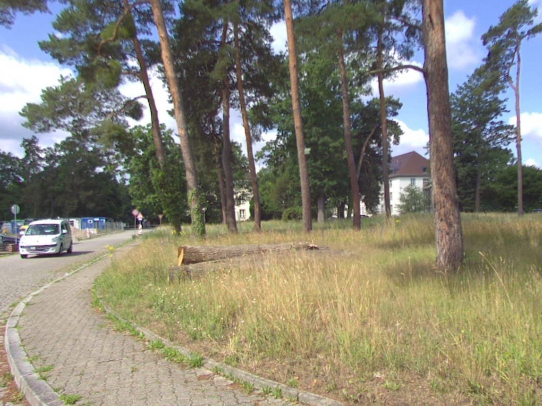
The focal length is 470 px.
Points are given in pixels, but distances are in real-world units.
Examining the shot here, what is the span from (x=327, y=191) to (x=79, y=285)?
187 feet

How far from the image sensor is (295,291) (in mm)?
6282

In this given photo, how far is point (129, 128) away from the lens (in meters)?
30.9

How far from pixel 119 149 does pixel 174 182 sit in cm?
534

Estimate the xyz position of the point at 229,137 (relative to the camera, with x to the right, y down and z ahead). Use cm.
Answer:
(-304, -468, 3548)

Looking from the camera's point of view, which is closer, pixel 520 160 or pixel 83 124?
pixel 83 124

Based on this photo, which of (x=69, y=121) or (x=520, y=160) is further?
(x=520, y=160)

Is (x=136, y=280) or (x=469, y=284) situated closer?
(x=469, y=284)

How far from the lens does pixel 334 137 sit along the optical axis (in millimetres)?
63533

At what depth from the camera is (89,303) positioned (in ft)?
28.5

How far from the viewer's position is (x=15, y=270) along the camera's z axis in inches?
696

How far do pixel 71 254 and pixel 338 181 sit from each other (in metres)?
44.3

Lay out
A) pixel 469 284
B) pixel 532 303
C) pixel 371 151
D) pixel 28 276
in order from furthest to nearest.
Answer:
1. pixel 371 151
2. pixel 28 276
3. pixel 469 284
4. pixel 532 303

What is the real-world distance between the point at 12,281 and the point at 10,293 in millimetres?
3066

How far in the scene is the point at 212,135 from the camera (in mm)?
38593

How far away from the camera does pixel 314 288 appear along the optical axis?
650 centimetres

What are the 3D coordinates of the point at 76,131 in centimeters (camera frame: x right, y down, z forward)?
(-1178, -423, 2962)

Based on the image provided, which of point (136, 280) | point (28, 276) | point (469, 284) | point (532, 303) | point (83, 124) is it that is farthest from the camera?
point (83, 124)

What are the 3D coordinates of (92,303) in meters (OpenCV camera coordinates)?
(-3.24, 1.78, 8.73)

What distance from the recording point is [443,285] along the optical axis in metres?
6.17

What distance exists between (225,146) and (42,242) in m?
15.5

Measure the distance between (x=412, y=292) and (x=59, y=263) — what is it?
1816 centimetres

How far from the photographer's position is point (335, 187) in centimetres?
6602
